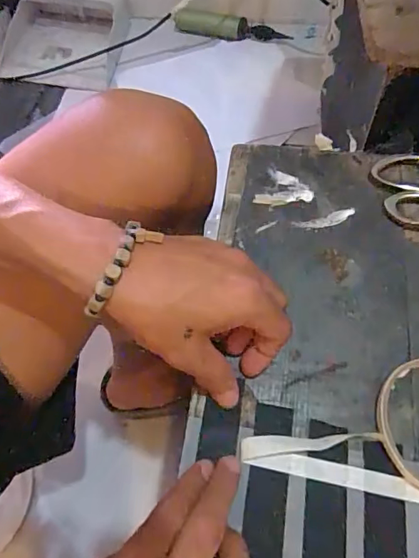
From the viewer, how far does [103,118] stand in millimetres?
338

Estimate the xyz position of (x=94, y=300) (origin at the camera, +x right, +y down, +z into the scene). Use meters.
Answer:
(-0.063, 0.010, 0.262)

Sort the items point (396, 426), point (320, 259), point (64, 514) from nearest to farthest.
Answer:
point (396, 426) < point (320, 259) < point (64, 514)

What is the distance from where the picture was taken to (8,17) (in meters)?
1.07

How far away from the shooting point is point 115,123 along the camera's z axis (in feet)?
1.12

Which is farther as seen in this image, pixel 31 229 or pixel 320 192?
pixel 320 192

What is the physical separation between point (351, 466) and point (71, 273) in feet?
0.71

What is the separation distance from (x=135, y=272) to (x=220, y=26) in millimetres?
922

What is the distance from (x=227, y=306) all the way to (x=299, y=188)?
0.17m

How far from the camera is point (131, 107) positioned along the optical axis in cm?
33.8

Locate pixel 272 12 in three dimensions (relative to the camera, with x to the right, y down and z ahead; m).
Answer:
(0.144, -0.613, 0.981)

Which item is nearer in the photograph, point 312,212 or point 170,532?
point 170,532

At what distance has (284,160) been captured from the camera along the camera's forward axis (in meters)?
0.41

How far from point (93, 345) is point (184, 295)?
488 mm

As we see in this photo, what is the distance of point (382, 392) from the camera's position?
33.8 cm

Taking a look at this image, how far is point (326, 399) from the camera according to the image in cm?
34.0

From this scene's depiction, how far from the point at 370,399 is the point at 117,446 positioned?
0.46 meters

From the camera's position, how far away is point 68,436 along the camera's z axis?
1.537ft

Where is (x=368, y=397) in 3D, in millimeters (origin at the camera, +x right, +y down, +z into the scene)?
(111, 79, 340)

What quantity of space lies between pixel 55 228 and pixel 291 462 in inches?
8.34

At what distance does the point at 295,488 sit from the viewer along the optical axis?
0.32 m

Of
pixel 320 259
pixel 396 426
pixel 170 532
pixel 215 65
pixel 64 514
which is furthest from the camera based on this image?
pixel 215 65

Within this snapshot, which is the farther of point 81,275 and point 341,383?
point 341,383
